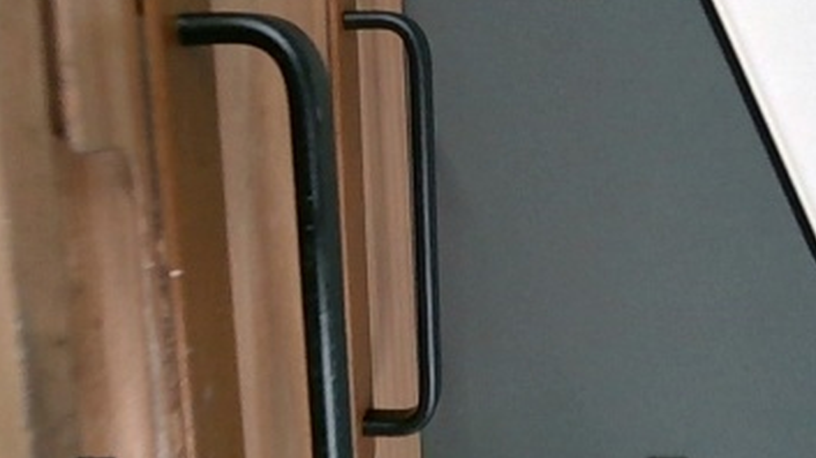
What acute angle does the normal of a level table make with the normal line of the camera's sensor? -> roughly 18°
